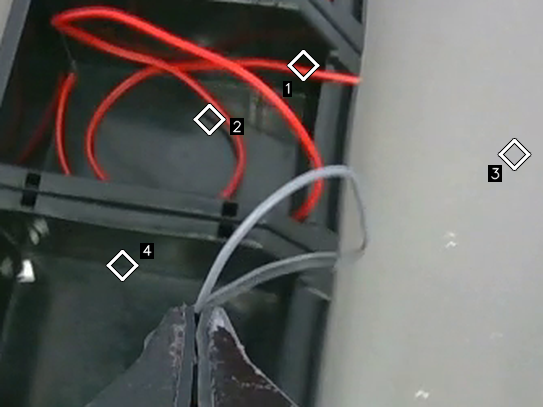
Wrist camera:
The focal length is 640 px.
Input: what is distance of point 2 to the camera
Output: The camera is 0.378 m from point 2.
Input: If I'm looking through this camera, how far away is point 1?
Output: Around 0.355 m.
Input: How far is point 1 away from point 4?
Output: I get 0.147 m.
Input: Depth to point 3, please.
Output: It's about 0.385 m away.
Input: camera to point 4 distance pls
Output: I'd estimate 0.336 m.
